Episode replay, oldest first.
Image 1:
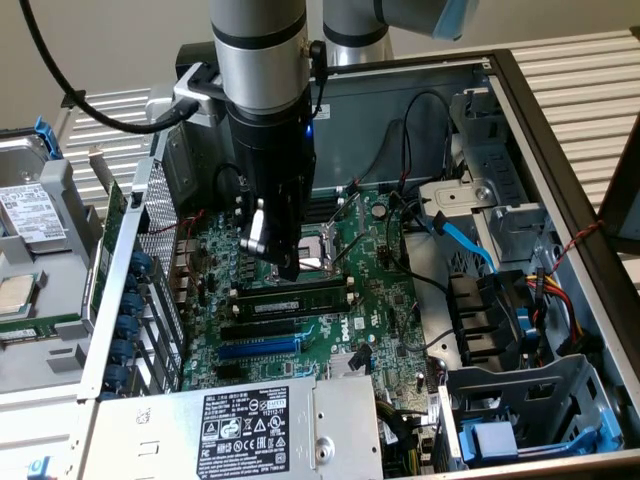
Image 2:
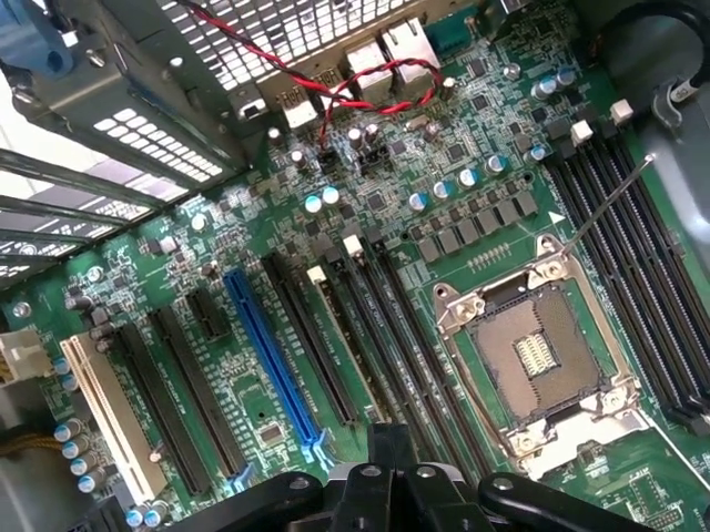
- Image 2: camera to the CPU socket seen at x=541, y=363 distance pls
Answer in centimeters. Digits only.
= 21.4
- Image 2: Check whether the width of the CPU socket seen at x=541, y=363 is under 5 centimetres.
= nope
